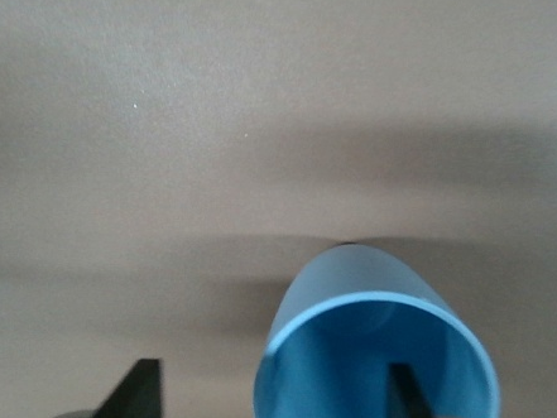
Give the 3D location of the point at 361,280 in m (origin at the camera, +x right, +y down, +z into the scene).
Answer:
(0.027, 0.023, 0.157)

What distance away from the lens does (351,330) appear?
0.826ft

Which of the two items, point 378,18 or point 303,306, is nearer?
point 303,306

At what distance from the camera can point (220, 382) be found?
0.265 m

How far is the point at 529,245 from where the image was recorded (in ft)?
0.783

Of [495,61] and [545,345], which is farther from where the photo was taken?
[545,345]

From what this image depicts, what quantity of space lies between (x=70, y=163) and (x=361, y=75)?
0.149m

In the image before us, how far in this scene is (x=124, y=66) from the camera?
23.6cm

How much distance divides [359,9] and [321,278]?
12.8 cm

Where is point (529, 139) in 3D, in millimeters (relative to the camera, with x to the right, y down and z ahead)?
(121, -34, 229)

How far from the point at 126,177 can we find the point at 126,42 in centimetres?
6.4

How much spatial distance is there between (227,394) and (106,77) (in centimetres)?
17.4

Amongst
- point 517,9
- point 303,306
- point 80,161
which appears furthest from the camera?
point 80,161

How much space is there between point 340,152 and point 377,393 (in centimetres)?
11.1

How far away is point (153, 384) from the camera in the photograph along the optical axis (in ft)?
0.492

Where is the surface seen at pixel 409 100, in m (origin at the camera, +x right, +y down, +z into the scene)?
(0.062, -0.052, 0.230)

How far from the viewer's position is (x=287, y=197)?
0.797 ft

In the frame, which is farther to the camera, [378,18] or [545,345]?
[545,345]

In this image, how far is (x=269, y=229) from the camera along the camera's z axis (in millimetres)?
246

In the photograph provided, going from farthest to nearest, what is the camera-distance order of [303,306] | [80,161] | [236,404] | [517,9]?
[236,404] > [80,161] > [517,9] > [303,306]

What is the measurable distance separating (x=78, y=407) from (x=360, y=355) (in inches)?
6.26

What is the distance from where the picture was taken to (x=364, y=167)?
0.778 ft

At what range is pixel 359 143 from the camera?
23.5 cm
